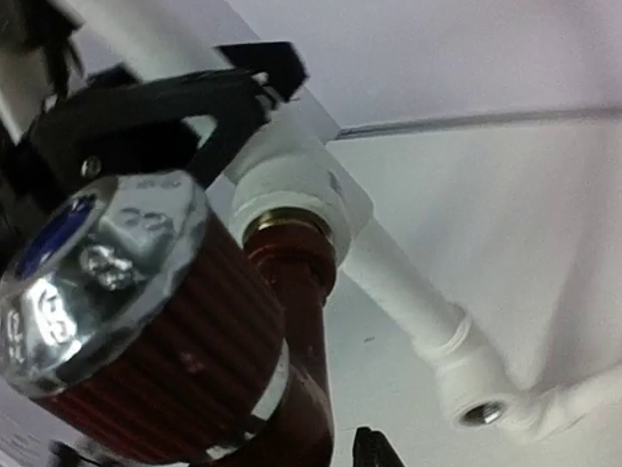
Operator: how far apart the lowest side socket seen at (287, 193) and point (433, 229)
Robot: Between the lowest side socket seen at (287, 193) and point (433, 229), the distance is 442 millimeters.
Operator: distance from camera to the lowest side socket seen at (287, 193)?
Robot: The lowest side socket seen at (287, 193) sits 136 millimeters from the camera.
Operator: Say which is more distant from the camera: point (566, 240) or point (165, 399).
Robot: Measured from the camera, the farther of point (566, 240) and point (165, 399) is point (566, 240).
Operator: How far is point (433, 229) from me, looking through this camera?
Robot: From the viewpoint of this photo, point (433, 229) is 549 millimeters away.
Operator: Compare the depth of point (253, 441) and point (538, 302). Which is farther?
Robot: Between point (253, 441) and point (538, 302), the greater distance from the camera belongs to point (538, 302).
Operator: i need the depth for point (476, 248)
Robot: The image puts point (476, 248) at a depth of 479 millimeters.
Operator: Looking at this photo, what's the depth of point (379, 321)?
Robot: The range from the camera to point (379, 321) is 525 millimeters.
